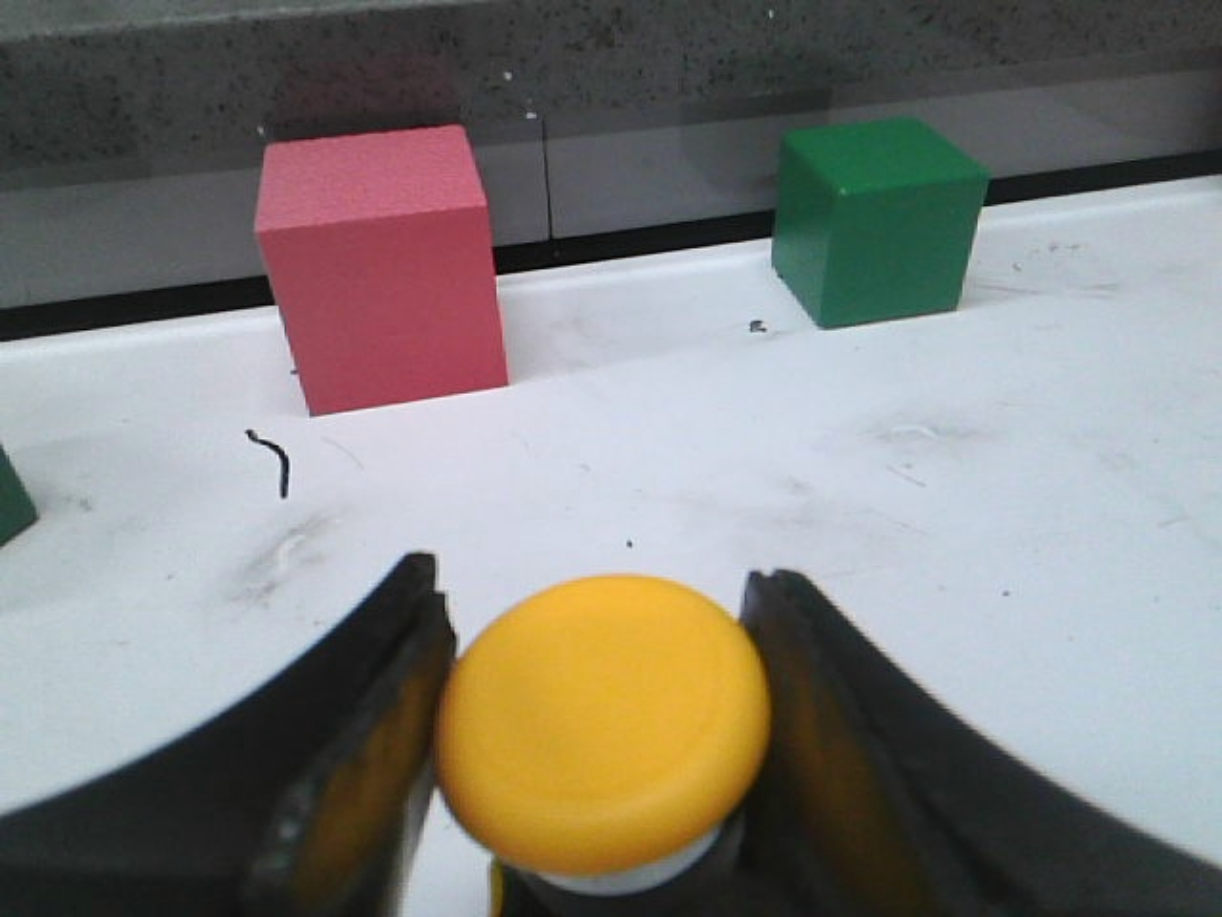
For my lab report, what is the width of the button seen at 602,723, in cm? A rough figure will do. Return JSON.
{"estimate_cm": 3}
